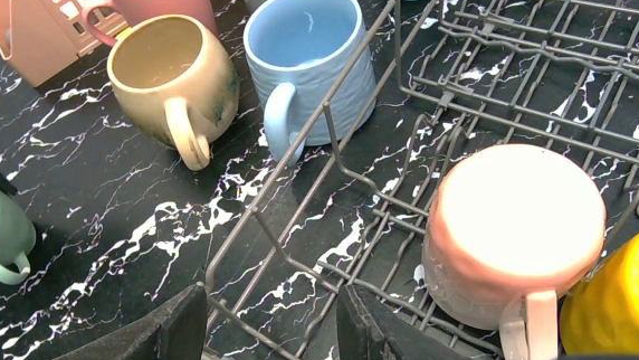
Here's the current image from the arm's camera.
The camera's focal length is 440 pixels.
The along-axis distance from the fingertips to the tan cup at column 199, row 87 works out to 227 millimeters.
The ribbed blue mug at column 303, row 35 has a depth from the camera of 369 millimeters.
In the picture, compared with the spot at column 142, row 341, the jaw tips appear higher.
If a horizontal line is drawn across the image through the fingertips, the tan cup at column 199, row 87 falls above it.
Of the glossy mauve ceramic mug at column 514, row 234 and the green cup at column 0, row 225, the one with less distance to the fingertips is the glossy mauve ceramic mug.
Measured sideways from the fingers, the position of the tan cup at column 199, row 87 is 62 millimeters to the left.
